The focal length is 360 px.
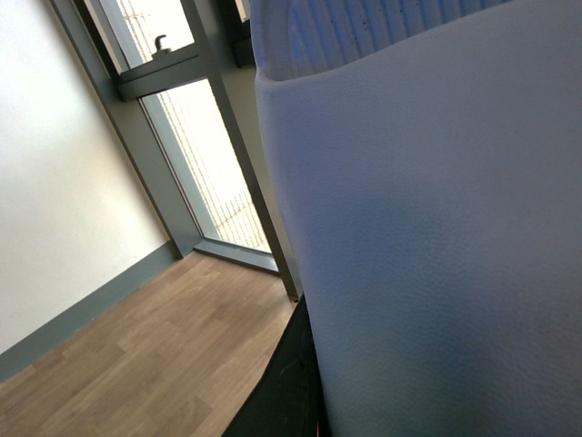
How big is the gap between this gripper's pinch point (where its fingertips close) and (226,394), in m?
0.902

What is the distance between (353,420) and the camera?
7.0 centimetres

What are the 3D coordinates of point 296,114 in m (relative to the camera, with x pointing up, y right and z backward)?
(0.022, 0.001, -0.072)

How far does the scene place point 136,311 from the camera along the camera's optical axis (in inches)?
51.69

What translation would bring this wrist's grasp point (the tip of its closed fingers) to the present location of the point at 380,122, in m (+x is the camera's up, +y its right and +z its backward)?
(0.039, 0.007, 0.037)

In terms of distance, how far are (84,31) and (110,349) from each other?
1.017 m

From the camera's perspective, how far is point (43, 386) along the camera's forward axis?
109.4cm

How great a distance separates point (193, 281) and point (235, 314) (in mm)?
321

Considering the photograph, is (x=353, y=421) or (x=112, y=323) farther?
(x=112, y=323)

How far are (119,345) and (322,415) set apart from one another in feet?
4.196

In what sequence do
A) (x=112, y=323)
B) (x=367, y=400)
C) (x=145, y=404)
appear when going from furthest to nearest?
(x=112, y=323), (x=145, y=404), (x=367, y=400)

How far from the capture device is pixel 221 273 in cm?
139.8

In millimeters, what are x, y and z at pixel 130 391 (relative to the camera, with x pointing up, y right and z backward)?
(-459, -438, -985)

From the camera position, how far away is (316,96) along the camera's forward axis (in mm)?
71

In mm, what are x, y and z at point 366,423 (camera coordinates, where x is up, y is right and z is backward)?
(-35, 13, -63)

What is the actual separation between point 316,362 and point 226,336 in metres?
1.064

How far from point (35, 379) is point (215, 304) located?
602mm

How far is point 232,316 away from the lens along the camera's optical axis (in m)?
1.146

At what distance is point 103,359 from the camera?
1128 millimetres

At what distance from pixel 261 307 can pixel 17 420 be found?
74.1cm

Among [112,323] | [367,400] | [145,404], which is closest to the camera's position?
[367,400]

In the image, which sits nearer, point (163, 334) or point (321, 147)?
point (321, 147)

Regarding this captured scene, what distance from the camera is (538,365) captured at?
0.079 m

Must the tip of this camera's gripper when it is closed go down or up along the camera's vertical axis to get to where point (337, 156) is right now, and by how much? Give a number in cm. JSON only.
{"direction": "up", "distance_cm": 3.4}

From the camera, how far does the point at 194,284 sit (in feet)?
4.506

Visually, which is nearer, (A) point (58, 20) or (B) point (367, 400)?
(B) point (367, 400)

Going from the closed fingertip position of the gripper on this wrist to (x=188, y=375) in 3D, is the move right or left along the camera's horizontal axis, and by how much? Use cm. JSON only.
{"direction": "left", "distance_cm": 28.5}
